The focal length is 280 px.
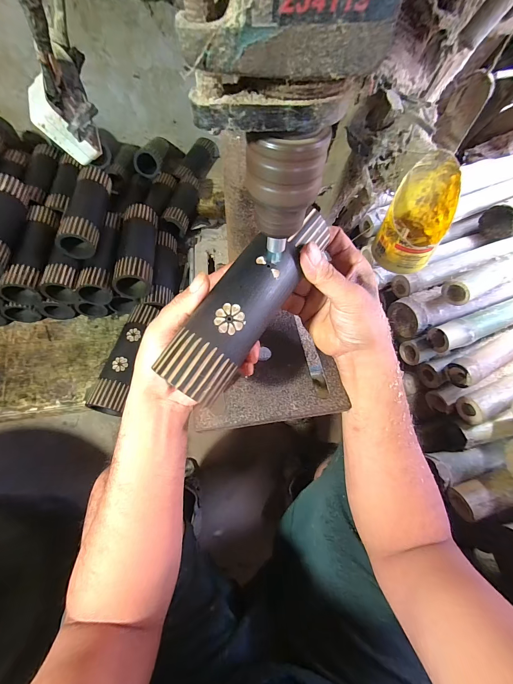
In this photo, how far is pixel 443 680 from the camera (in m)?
0.213

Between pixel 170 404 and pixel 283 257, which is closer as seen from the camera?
pixel 283 257

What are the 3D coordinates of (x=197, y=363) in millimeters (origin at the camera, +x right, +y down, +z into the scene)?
(-41, 15, 200)

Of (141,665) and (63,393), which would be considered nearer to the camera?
(141,665)

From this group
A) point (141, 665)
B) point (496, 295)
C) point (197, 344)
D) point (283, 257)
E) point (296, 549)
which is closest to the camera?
point (197, 344)

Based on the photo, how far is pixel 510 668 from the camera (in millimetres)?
184

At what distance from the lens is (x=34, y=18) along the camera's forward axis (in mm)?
173

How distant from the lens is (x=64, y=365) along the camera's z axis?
0.477 m

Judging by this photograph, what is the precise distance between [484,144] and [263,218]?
1155mm

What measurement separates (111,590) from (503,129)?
4.451 ft

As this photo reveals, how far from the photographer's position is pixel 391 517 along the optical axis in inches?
11.19

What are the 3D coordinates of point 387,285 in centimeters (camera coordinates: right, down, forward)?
(26.5, -11.5, 57.4)

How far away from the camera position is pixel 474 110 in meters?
0.447

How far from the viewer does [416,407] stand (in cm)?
58.6

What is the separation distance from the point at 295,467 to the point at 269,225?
77.7 centimetres

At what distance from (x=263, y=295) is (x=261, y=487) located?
0.843 m

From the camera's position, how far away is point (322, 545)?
391 millimetres

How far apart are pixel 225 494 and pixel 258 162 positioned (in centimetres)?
93.9

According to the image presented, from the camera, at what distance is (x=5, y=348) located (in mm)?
486

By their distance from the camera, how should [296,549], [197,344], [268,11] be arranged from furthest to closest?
[296,549] > [197,344] > [268,11]

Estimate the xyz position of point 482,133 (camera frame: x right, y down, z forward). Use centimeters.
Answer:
(72.1, -66.6, 91.0)

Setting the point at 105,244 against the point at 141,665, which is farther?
the point at 105,244

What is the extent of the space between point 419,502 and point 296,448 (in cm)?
67.7
